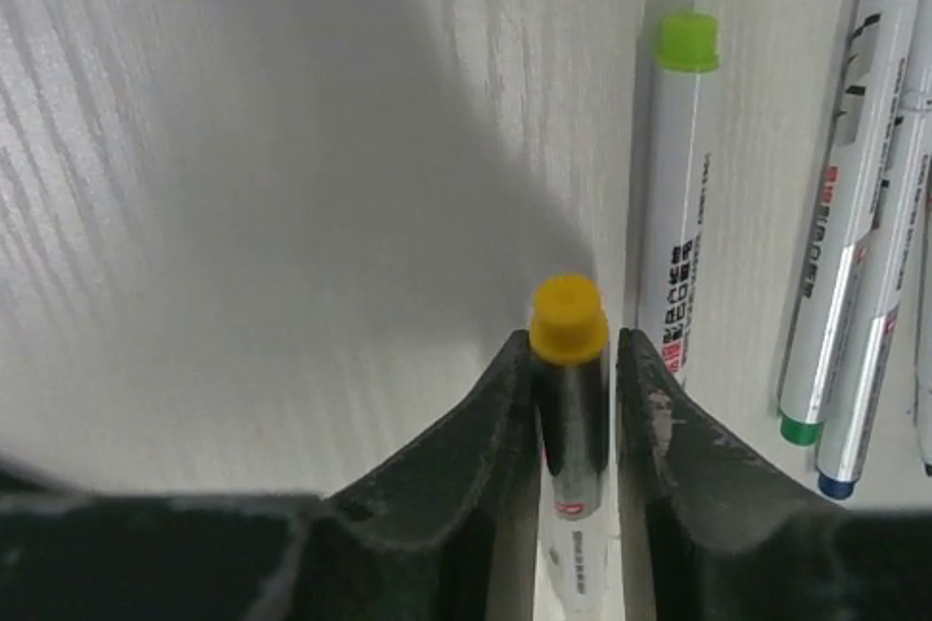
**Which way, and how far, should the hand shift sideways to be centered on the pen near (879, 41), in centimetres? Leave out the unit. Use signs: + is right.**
5.3

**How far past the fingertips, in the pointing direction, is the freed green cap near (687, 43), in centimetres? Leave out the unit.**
2.7

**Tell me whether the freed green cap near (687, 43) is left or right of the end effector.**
right

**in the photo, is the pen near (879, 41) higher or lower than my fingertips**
higher

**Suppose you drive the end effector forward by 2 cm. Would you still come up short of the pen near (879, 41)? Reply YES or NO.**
YES

